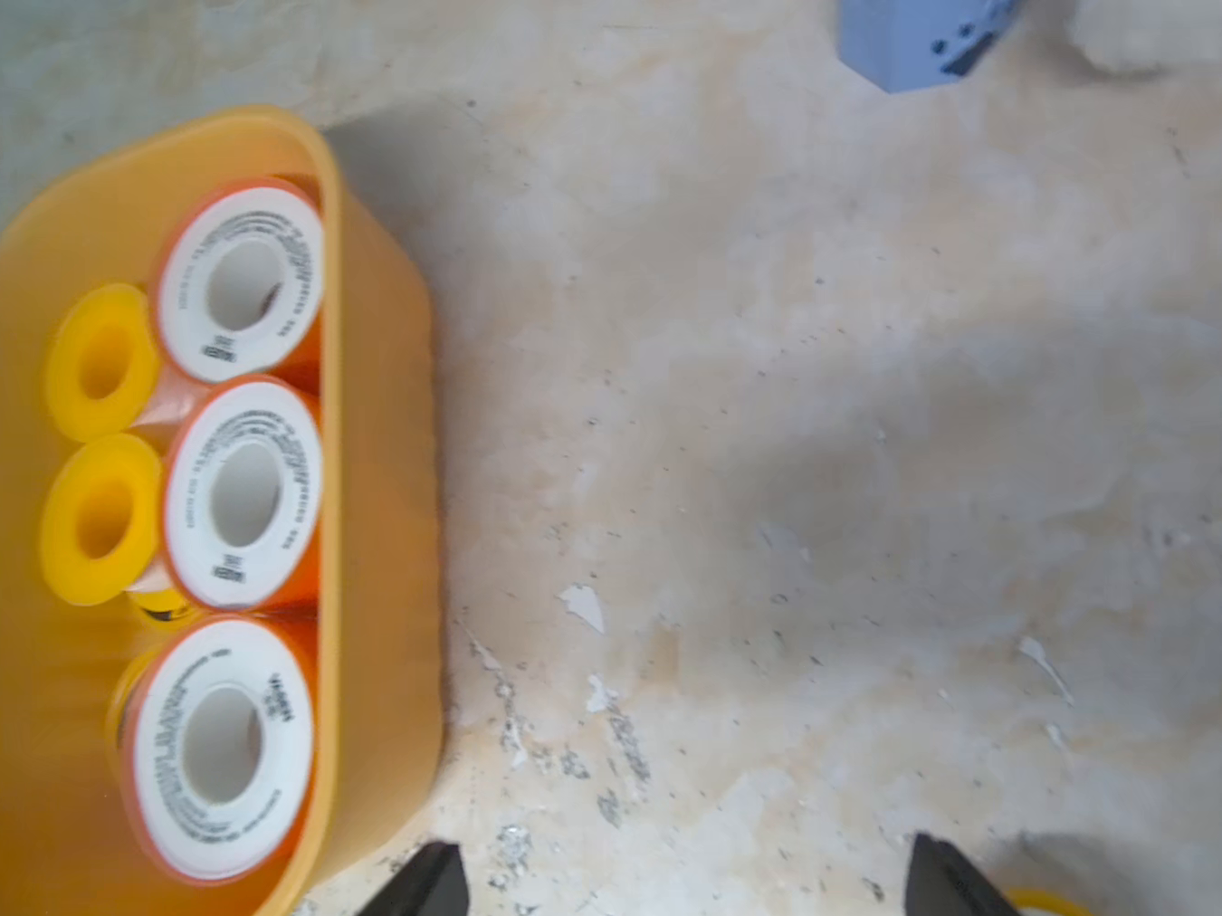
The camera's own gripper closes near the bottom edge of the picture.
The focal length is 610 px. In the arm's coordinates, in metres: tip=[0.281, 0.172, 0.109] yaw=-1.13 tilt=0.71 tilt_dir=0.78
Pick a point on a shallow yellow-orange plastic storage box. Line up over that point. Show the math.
Shallow yellow-orange plastic storage box: pixel (39, 895)
Spot straight below the gripper: (752, 770)
Offset right in the picture ≈ -0.215 m
Offset up in the picture ≈ -0.037 m
Picture right, in the arm's axes = (cos(yaw), sin(yaw)) = (cos(-1.13), sin(-1.13)) = (0.427, -0.904)
Picture up, in the arm's axes = (-sin(yaw), cos(yaw)) = (0.904, 0.427)
Move = offset right * picture right + offset up * picture up = -0.215 * (0.427, -0.904) + (-0.037) * (0.904, 0.427) = (-0.125, 0.179) m
Goal = tip + move = (0.281, 0.172) + (-0.125, 0.179) = (0.156, 0.351) m
Distance to move = sqrt((-0.125)^2 + 0.179^2) = 0.218 m
Lined up before the move (within 0.02 m)? 0.218 >= 0.02, so no
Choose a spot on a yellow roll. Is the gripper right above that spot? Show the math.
Yellow roll: pixel (100, 548)
Spot straight below the gripper: (752, 770)
Offset right in the picture ≈ -0.225 m
Offset up in the picture ≈ 0.066 m
Picture right, in the arm's axes = (cos(yaw), sin(yaw)) = (cos(-1.13), sin(-1.13)) = (0.427, -0.904)
Picture up, in the arm's axes = (-sin(yaw), cos(yaw)) = (0.904, 0.427)
Move = offset right * picture right + offset up * picture up = -0.225 * (0.427, -0.904) + 0.066 * (0.904, 0.427) = (-0.036, 0.232) m
Goal = tip + move = (0.281, 0.172) + (-0.036, 0.232) = (0.245, 0.404) m
Distance to move = sqrt((-0.036)^2 + 0.232^2) = 0.235 m
Lined up (within 0.02 m)? 0.235 >= 0.02, so no
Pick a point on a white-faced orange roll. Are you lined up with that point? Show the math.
White-faced orange roll: pixel (244, 454)
Spot straight below the gripper: (752, 770)
Offset right in the picture ≈ -0.153 m
Offset up in the picture ≈ 0.091 m
Picture right, in the arm's axes = (cos(yaw), sin(yaw)) = (cos(-1.13), sin(-1.13)) = (0.427, -0.904)
Picture up, in the arm's axes = (-sin(yaw), cos(yaw)) = (0.904, 0.427)
Move = offset right * picture right + offset up * picture up = -0.153 * (0.427, -0.904) + 0.091 * (0.904, 0.427) = (0.017, 0.177) m
Goal = tip + move = (0.281, 0.172) + (0.017, 0.177) = (0.298, 0.349) m
Distance to move = sqrt(0.017^2 + 0.177^2) = 0.178 m
Lined up (within 0.02 m)? 0.178 >= 0.02, so no
